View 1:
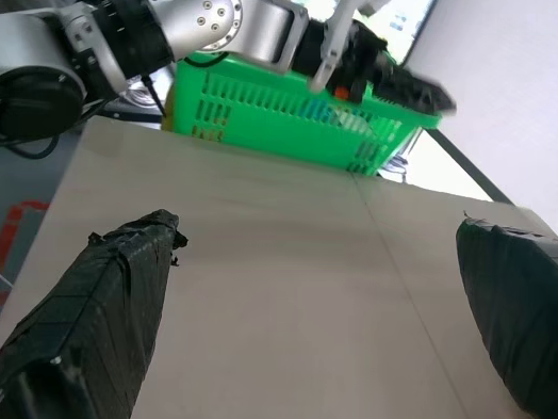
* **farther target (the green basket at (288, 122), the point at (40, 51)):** green basket at (288, 122)
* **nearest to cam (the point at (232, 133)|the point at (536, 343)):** point at (536, 343)
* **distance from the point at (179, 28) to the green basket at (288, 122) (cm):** 26.9
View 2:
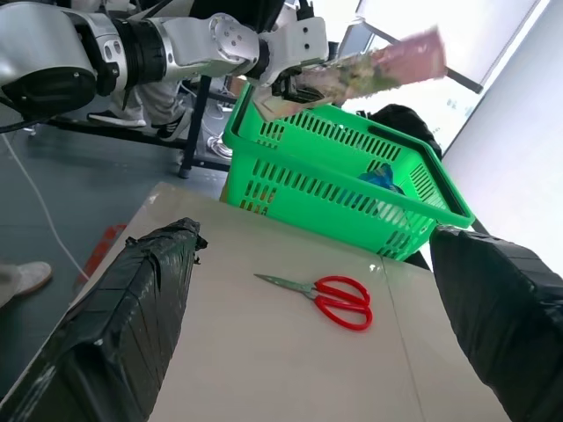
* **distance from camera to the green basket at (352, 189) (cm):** 47.8
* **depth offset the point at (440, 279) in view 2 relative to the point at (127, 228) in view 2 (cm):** -31.8
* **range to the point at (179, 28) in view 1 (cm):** 30.2
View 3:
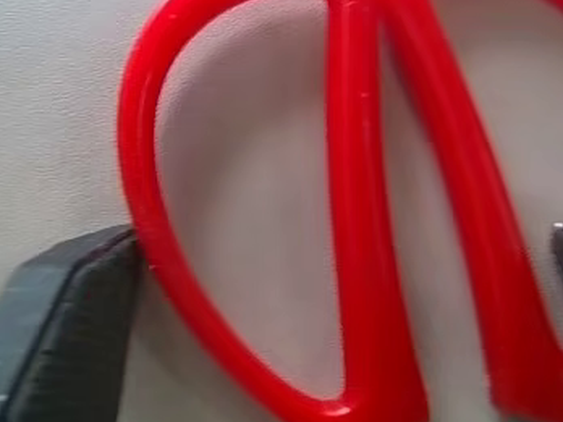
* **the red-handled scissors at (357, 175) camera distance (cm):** 9.3
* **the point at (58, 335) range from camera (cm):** 6.7
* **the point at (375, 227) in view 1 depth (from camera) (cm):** 54.8
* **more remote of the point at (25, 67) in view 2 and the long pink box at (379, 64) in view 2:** long pink box at (379, 64) in view 2
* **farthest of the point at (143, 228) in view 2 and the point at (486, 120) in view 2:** point at (486, 120) in view 2
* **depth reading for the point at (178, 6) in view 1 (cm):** 29.9
